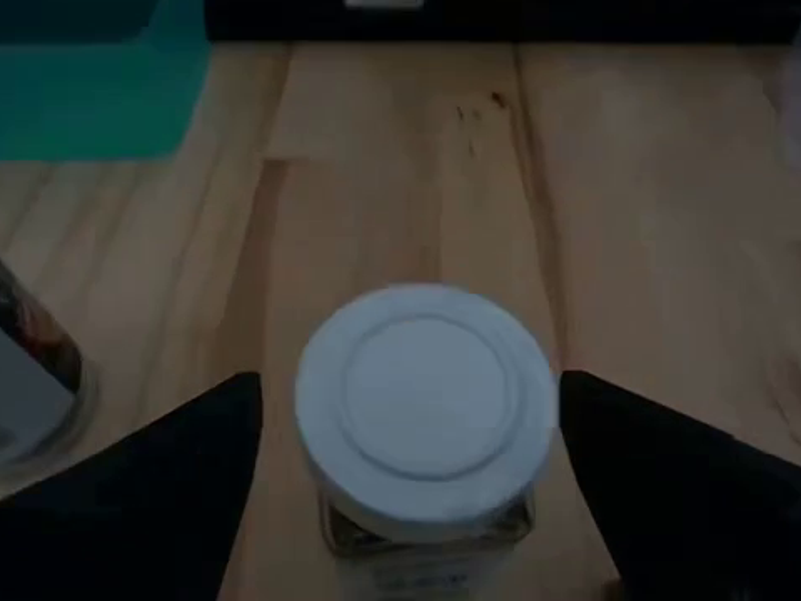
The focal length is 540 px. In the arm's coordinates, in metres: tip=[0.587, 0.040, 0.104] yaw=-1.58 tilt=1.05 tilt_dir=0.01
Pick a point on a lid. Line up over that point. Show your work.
Lid: pixel (426, 393)
Spot straight below the gripper: (415, 399)
Error right in the image ~ 0.001 m
Error up in the image ~ -0.008 m
Image right, in the arm's axes = (cos(yaw), sin(yaw)) = (cos(-1.58), sin(-1.58)) = (-0.009, -1.000)
Image up, in the arm's axes = (-sin(yaw), cos(yaw)) = (1.000, -0.009)
Move = error right * image right + error up * image up = 0.001 * (-0.009, -1.000) + (-0.008) * (1.000, -0.009) = (-0.008, -0.001) m
Target = tip + move = (0.587, 0.040) + (-0.008, -0.001) = (0.579, 0.039) m
Distance to move = sqrt((-0.008)**2 + (-0.001)**2) = 0.008 m
Lined up before the move (within 0.02 m)? 0.008 < 0.02, so yes
